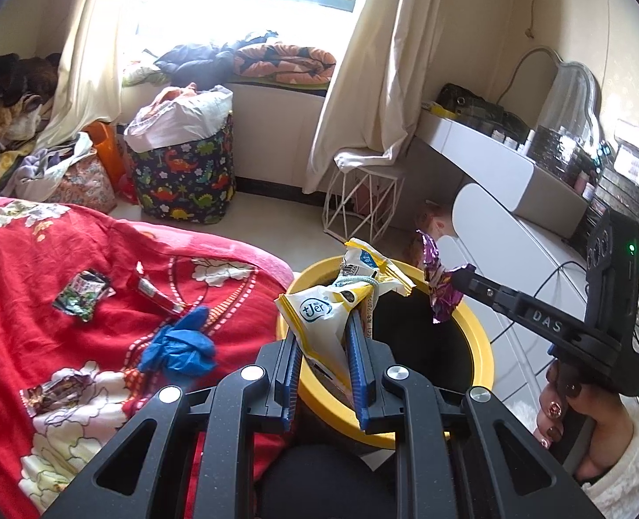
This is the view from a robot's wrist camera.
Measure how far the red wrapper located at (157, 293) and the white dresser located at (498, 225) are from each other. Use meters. 0.718
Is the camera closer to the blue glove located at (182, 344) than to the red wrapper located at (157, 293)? Yes.
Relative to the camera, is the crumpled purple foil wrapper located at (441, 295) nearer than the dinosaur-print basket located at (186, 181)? Yes.
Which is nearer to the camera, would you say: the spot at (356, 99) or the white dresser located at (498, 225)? white dresser located at (498, 225)
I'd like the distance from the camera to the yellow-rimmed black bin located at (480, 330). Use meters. 0.318
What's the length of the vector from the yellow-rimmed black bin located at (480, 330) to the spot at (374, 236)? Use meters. 1.119
